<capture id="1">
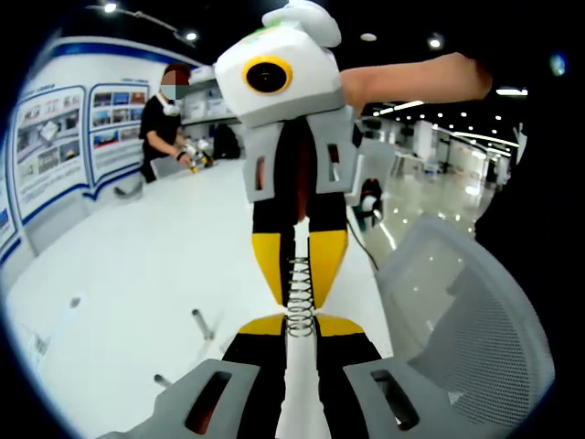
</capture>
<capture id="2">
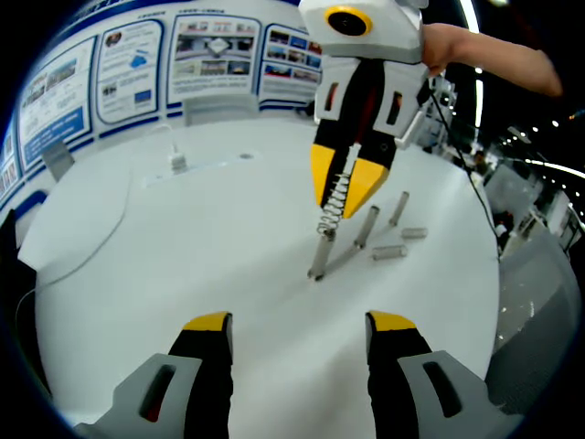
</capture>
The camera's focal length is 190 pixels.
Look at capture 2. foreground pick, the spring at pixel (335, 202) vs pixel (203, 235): The spring at pixel (335, 202).
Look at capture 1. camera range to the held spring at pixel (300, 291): 0.11 metres.
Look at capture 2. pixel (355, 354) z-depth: 0.13 metres.
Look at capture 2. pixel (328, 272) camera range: 0.20 metres.
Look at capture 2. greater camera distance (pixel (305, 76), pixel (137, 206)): Pixel (305, 76).
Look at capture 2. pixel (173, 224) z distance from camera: 0.22 metres.
